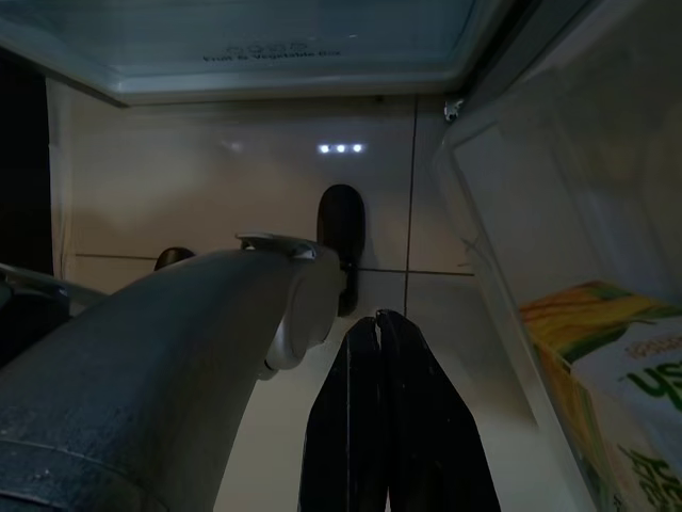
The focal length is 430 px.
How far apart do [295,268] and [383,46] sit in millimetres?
356

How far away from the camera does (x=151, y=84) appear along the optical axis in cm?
58.5

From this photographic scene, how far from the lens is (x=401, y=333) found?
9.0cm

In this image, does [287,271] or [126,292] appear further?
[287,271]

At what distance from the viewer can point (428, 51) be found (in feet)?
1.781

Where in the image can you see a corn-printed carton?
(607, 352)

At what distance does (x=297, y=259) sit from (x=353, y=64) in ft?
1.115

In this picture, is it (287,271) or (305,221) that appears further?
(305,221)

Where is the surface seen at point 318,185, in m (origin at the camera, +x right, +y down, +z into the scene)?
(-0.036, -0.100, 0.655)

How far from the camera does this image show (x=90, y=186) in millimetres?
697

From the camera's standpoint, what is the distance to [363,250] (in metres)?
0.661

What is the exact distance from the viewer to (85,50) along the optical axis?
1.721ft

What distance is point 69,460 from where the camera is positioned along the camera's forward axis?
107 mm

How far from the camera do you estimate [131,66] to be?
0.566 metres

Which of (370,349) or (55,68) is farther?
(55,68)

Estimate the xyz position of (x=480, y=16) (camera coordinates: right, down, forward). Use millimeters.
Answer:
(136, -231, 423)

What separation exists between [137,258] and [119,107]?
23.8 centimetres

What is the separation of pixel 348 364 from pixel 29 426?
91 mm
